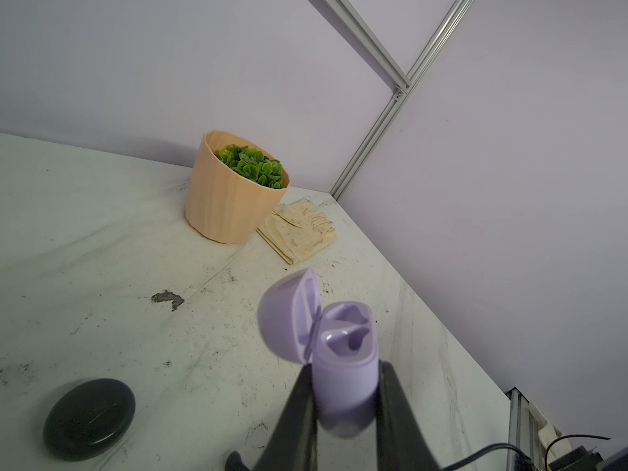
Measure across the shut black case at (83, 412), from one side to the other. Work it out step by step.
Physical size ≈ 4.8 cm
Opposite edges: (68, 391), (109, 447)
Size in the image = √((109 − 68)² + (447 − 391)²) = 69 px
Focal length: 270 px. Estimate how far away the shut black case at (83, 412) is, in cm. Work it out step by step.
Depth = focal length × physical size ÷ size in the image = 270 × 4.8 ÷ 69 = 18.8 cm
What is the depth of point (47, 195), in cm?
31.5
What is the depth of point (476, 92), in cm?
73.1
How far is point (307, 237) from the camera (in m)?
0.593
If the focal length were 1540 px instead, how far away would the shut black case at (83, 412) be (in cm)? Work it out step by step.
Depth = focal length × physical size ÷ size in the image = 1540 × 4.8 ÷ 69 = 107.1 cm
